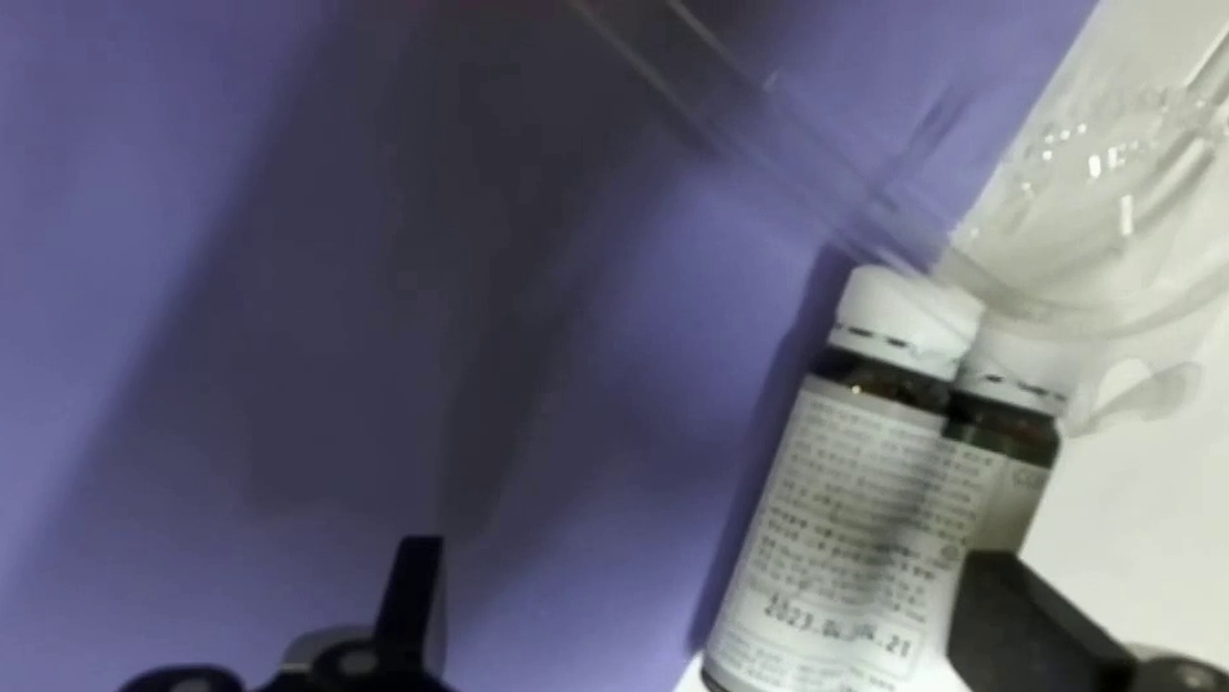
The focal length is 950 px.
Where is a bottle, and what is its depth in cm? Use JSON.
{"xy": [867, 415], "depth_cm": 16.4}
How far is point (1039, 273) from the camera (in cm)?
17.4
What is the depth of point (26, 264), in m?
0.154
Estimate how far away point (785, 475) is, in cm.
17.0
